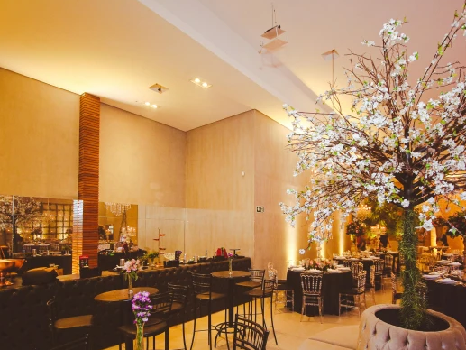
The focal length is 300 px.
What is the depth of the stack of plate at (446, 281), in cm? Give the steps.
Opposite edges: (435, 280), (458, 282)
True size ≈ 38.2 cm
Size in the image = sqrt((458 - 435)^2 + (282 - 280)^2) = 23 px
Distance = focal length * true size / size in the image = 300 * 38.2 / 23 = 498.3 cm
